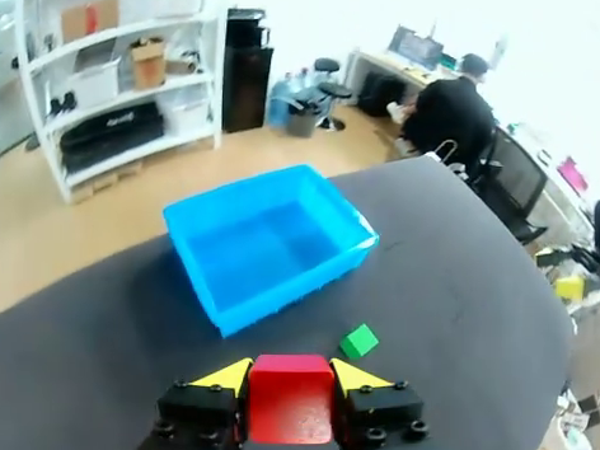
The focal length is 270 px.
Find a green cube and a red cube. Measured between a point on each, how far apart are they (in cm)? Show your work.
Green cube: pixel (357, 340), depth ~ 29.0 cm
Red cube: pixel (291, 398), depth ~ 9.1 cm
Offset in the image plane ~ 8.5 cm
Depth offset = 29.0 - 9.1 = 19.9 cm
Straight-line distance = sqrt(offset in the image plane**2 + depth offset**2) = sqrt(8.5**2 + 19.9**2) = 21.6 cm
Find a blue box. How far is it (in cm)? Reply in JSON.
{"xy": [267, 239], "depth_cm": 38.5}
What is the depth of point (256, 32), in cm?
133.4
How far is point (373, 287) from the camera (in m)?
0.369
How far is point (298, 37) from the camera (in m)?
1.652
